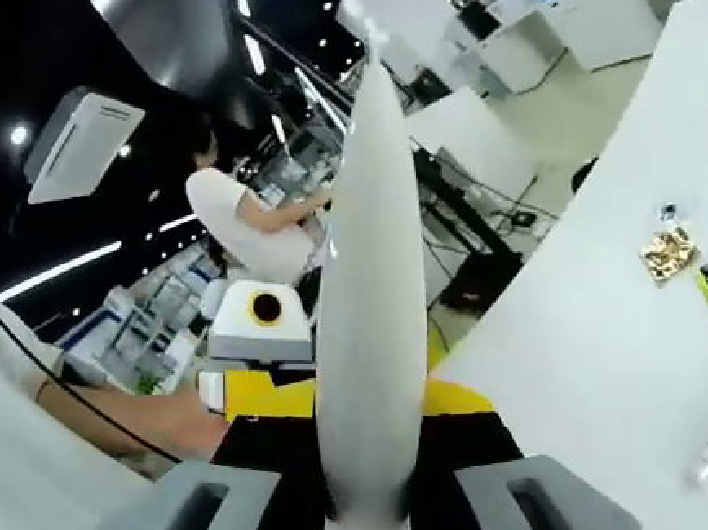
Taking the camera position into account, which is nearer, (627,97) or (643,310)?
(643,310)

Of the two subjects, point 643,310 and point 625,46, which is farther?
point 625,46

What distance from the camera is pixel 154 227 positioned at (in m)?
4.537

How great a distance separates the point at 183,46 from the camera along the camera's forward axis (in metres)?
0.436

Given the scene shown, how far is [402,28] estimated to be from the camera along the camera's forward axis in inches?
145.25

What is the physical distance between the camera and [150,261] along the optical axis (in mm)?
4795

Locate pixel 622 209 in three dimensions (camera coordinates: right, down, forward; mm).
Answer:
(356, -65, 352)

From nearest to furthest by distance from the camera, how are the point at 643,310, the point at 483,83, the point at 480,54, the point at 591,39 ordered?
1. the point at 643,310
2. the point at 591,39
3. the point at 480,54
4. the point at 483,83

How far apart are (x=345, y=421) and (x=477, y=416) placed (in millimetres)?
37

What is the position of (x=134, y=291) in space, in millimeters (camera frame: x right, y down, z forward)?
(-3257, 462, 4381)

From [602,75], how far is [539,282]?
2708 mm

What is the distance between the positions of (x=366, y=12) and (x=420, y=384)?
501.4cm

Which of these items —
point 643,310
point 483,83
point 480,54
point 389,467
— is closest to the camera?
point 389,467

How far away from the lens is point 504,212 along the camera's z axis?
1.951 metres

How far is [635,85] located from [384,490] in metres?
2.633

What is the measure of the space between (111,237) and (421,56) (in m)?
4.826

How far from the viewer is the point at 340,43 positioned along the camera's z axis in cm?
468.2

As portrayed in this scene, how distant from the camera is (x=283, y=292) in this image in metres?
0.262

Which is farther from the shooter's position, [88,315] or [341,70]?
[341,70]

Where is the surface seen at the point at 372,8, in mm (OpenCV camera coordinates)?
(221, -3352, 3621)

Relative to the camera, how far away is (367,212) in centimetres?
7.1

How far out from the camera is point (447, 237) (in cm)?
193.1

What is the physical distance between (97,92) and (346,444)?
8.303 ft
